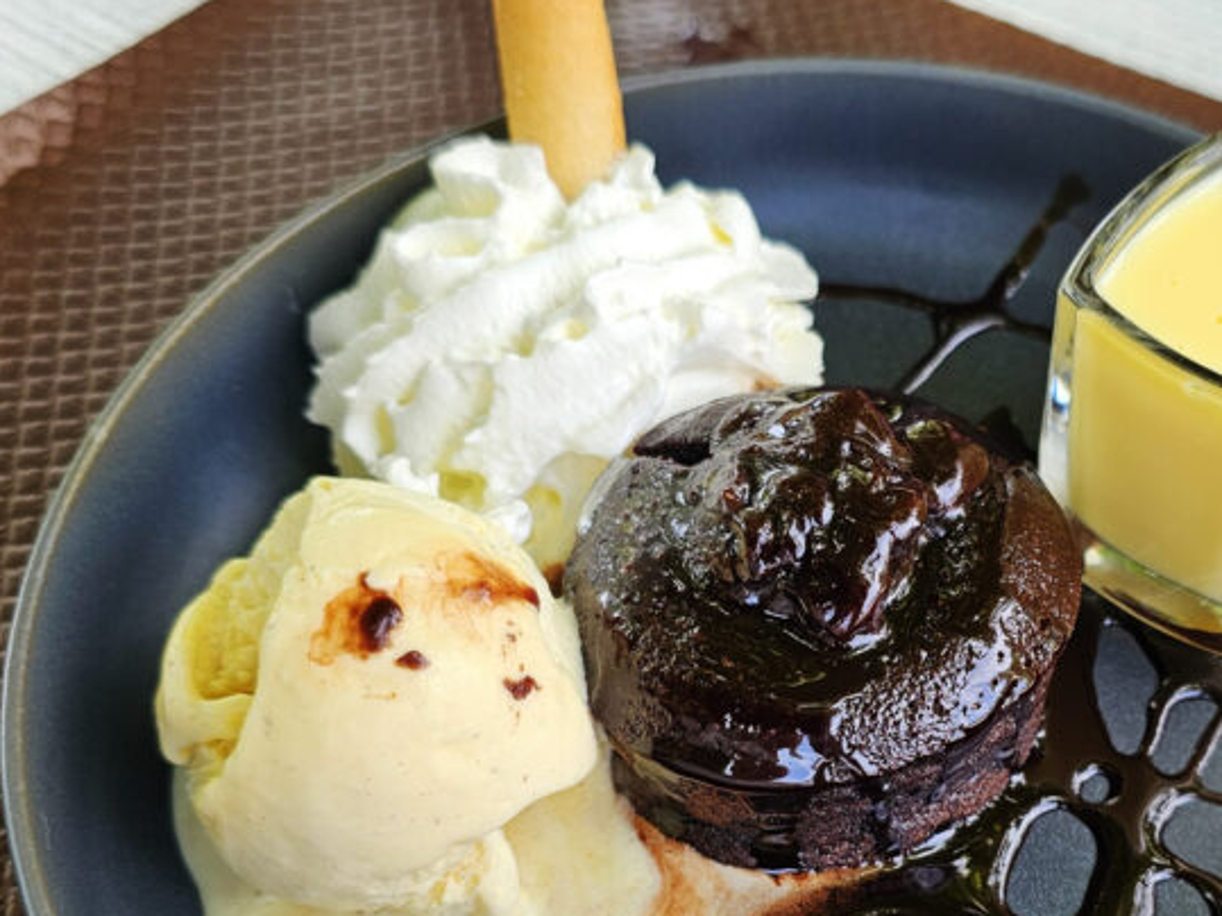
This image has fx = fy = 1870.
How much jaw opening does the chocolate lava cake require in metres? 0.069
